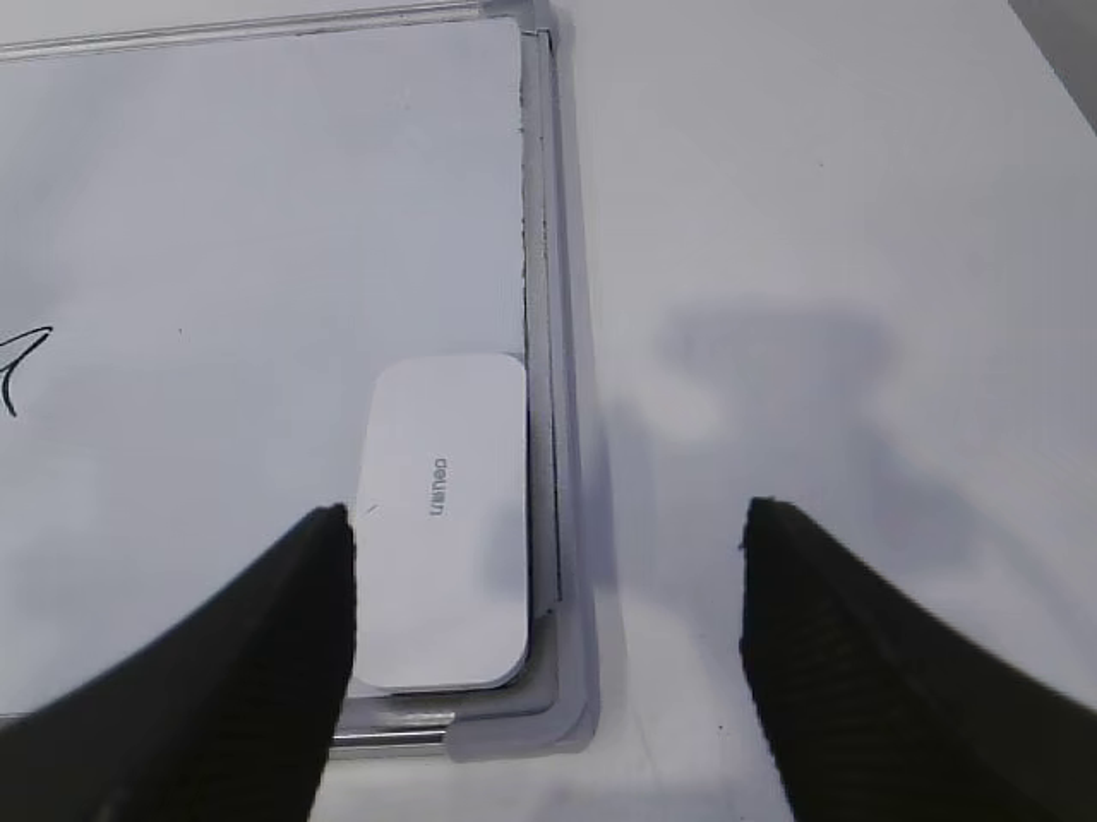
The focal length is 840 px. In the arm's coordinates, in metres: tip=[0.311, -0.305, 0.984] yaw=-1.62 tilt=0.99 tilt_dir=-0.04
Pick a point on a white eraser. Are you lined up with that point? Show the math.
White eraser: at (439, 509)
Going straight down, the gripper lands at: (538, 764)
Offset right in the image ≈ -0.035 m
Offset up in the image ≈ 0.078 m
Image right, in the arm's axes = (cos(yaw), sin(yaw)) = (cos(-1.62), sin(-1.62)) = (-0.049, -0.999)
Image up, in the arm's axes = (-sin(yaw), cos(yaw)) = (0.999, -0.049)
Move = offset right * image right + offset up * image up = -0.035 * (-0.049, -0.999) + 0.078 * (0.999, -0.049) = (0.080, 0.031) m
New position = tip + move = (0.311, -0.305) + (0.080, 0.031) = (0.391, -0.274) m
Distance to move = sqrt(0.080^2 + 0.031^2) = 0.086 m
Lined up (within 0.02 m)? 0.086 >= 0.02, so no
